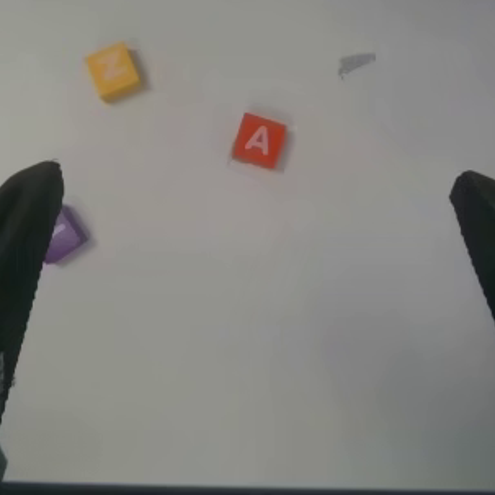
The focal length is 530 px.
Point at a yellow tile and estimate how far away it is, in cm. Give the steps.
Position in the image: (111, 67)
Edges: (104, 49), (123, 95)
Size in pixels = sqrt((123 - 104)**2 + (95 - 49)**2) = 50 px
Physical size ~ 3.3 cm
Distance = focal length * physical size / size in pixels = 530 * 3.3 / 50 = 35.0 cm
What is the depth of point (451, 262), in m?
0.358
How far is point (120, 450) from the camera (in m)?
0.348
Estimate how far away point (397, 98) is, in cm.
36.6
